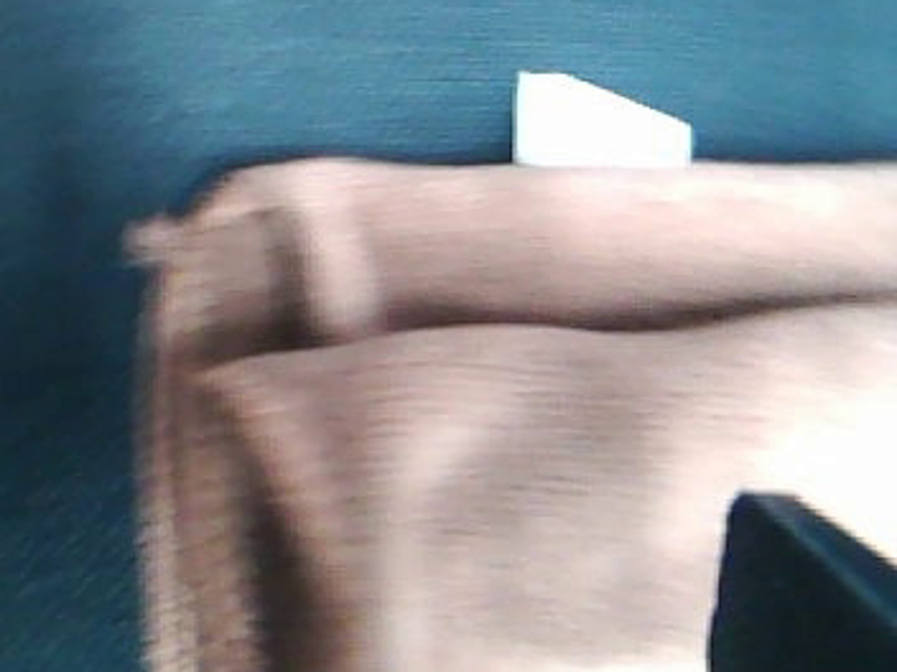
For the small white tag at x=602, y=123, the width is 1.2 centimetres.
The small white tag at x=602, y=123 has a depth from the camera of 19.1 centimetres.
